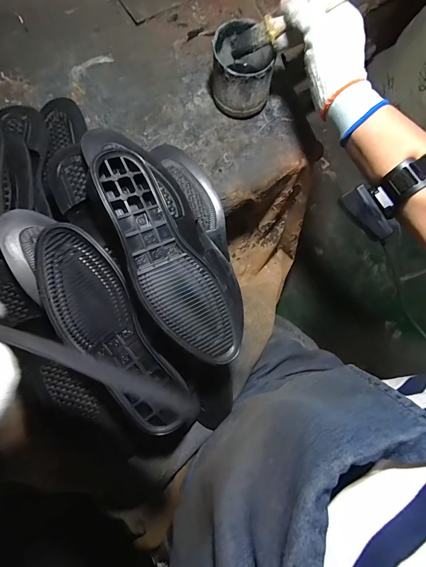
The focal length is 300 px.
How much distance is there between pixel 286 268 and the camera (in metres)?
0.77

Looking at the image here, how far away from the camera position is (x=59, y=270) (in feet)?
1.16

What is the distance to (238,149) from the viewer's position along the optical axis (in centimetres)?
48.9

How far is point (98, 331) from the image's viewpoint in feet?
1.19

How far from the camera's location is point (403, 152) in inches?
13.00

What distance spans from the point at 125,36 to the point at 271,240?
0.46 meters

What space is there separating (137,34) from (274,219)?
1.299ft

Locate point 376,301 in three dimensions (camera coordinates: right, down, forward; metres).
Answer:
(0.552, 0.062, 1.027)

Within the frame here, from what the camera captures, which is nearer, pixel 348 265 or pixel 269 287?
pixel 269 287

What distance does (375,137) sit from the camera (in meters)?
0.34

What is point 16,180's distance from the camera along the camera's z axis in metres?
0.40

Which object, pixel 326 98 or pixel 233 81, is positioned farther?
pixel 233 81

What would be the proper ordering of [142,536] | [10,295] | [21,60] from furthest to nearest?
[21,60] → [142,536] → [10,295]

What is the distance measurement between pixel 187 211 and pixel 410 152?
0.26 meters

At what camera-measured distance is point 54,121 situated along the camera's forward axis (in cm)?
47.2

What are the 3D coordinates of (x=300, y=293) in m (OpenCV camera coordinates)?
(0.284, 0.034, 0.991)

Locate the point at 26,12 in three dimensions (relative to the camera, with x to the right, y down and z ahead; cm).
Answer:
(-32.0, -46.6, 52.2)

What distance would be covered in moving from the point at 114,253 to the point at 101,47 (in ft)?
1.30

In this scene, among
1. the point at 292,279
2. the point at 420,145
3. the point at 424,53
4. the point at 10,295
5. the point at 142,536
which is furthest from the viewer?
the point at 292,279

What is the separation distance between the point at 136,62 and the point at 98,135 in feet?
0.77

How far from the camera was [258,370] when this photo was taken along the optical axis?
46.8 centimetres

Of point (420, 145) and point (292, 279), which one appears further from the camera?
point (292, 279)

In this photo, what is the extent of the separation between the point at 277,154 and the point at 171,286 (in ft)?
0.94
